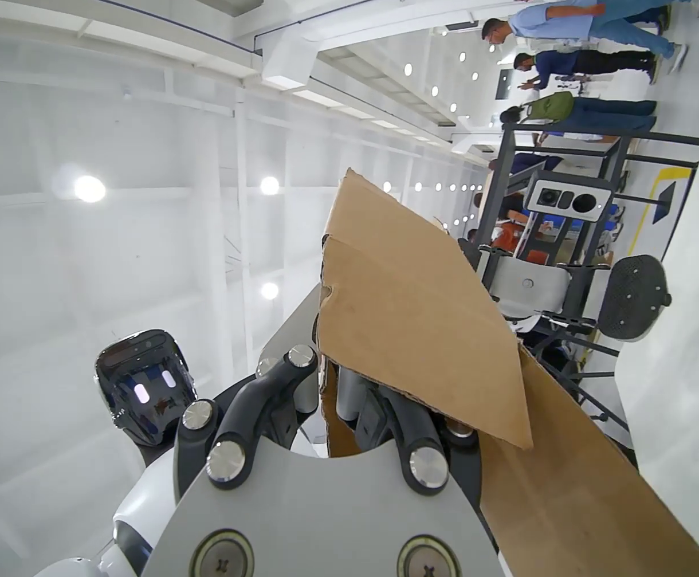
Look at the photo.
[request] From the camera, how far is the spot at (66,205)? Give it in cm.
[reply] 234.0
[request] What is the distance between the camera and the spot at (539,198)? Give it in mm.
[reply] 263
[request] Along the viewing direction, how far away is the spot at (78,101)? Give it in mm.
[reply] 2174
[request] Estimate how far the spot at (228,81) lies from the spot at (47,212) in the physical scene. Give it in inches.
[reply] 91.3
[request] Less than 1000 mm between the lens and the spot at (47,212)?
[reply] Nope
